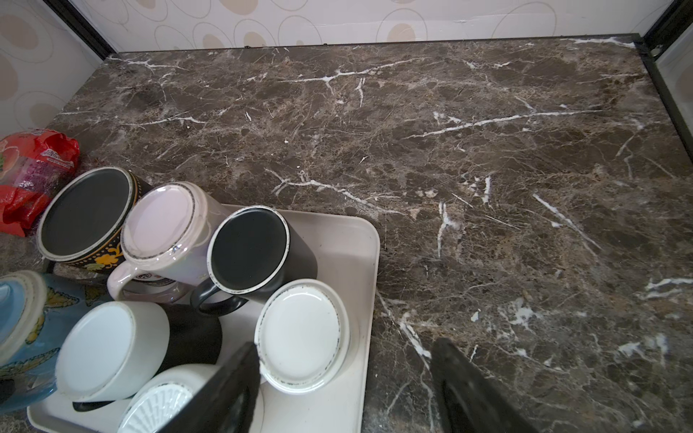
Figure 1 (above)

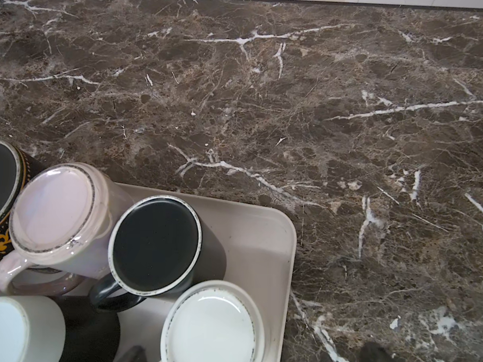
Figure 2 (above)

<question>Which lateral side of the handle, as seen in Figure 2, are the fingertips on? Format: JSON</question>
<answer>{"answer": "right"}</answer>
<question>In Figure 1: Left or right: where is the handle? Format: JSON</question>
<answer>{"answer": "left"}</answer>
